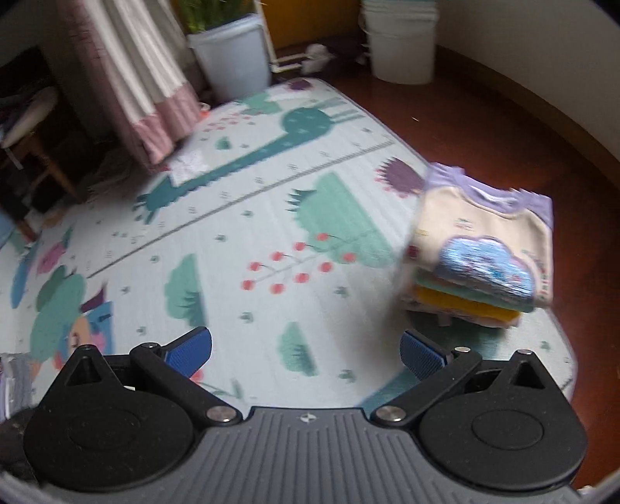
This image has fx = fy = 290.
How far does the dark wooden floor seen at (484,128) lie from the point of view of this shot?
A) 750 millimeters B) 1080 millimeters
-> A
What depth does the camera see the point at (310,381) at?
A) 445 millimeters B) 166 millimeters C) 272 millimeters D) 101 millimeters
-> A
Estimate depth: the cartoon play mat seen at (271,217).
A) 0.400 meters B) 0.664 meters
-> B
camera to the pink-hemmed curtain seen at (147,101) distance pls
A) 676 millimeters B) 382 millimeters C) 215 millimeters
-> A
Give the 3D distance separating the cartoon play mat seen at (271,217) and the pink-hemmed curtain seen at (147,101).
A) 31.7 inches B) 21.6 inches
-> B
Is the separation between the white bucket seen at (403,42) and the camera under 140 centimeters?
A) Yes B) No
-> A
